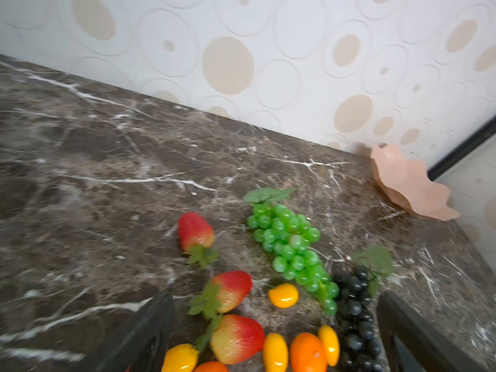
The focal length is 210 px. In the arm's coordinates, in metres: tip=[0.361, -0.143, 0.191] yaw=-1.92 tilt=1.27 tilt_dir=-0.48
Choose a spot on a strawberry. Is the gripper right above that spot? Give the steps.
Strawberry: pixel (238, 335)
Spot straight below the gripper: (202, 363)
Gap right in the image ≈ 0.027 m
Gap up in the image ≈ 0.019 m
Image right, in the arm's axes = (cos(yaw), sin(yaw)) = (cos(-1.92), sin(-1.92)) = (-0.342, -0.940)
Image up, in the arm's axes = (-sin(yaw), cos(yaw)) = (0.940, -0.342)
Move = gap right × image right + gap up × image up = 0.027 × (-0.342, -0.940) + 0.019 × (0.940, -0.342) = (0.009, -0.032) m
Target = tip + move = (0.361, -0.143) + (0.009, -0.032) = (0.370, -0.175) m
Distance to move = √(0.009² + (-0.032)²) = 0.033 m
Lined up (within 0.02 m)? 0.033 ≥ 0.02, so no
